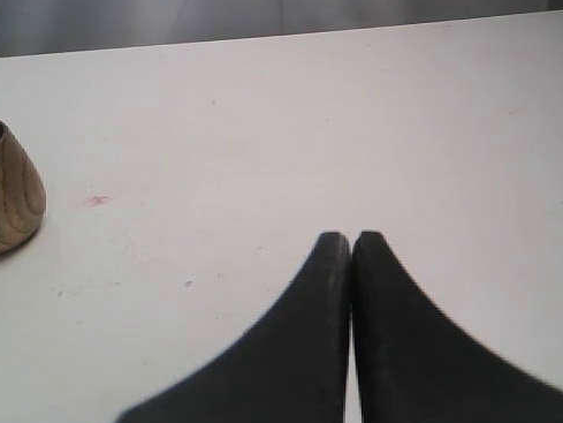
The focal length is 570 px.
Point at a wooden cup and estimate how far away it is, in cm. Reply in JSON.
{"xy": [9, 188], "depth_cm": 38.8}
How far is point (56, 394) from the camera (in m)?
0.31
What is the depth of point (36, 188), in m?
0.41
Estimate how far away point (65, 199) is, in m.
0.45
